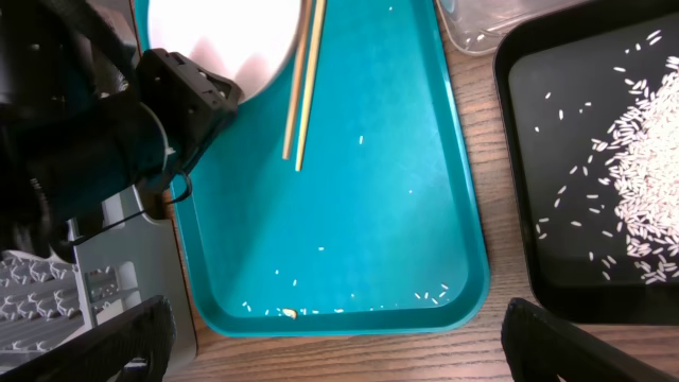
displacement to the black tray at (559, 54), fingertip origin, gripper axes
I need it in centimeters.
The displacement from the fingertips to the black tray at (559, 54) in the end-effector frame is 15cm right, 6cm up and 18cm forward.
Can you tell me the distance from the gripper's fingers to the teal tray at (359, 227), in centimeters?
The teal tray at (359, 227) sits 21cm from the gripper's fingertips.
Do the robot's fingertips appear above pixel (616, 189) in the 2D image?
No.
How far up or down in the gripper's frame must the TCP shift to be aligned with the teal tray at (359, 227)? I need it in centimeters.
In the tool frame, the vertical correction needed to align with the teal tray at (359, 227) is 8cm down.
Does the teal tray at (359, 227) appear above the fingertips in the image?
Yes.
